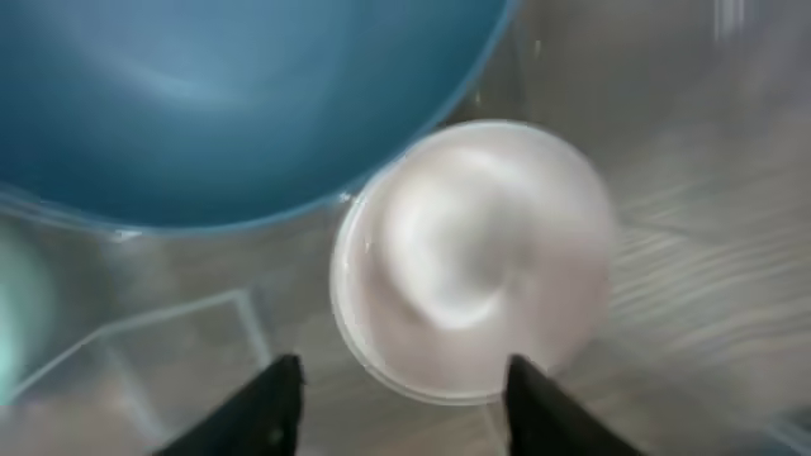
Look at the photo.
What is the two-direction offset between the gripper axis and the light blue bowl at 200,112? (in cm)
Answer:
9.1 centimetres left, 3.9 centimetres up.
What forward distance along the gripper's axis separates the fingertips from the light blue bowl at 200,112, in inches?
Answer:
Roughly 4.5 inches.
